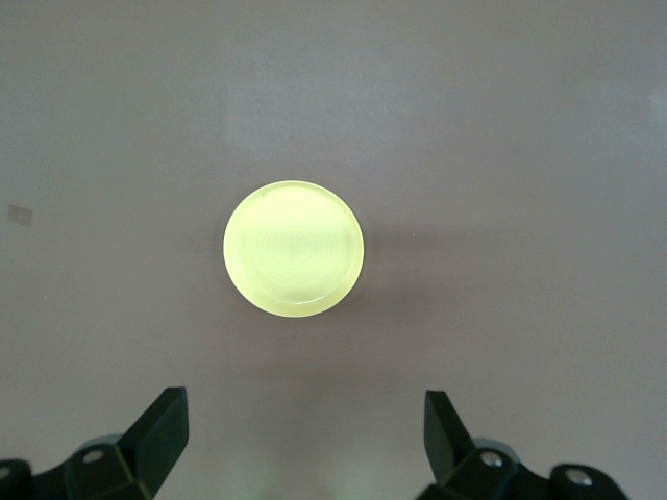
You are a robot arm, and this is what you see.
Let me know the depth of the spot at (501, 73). 51.2 cm
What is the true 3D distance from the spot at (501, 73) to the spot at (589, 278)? 31.2 cm
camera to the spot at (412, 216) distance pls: 54.8 cm
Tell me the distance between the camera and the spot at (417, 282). 56.8 cm
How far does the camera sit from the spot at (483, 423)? 61.4 cm
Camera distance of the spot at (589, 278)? 57.2 cm
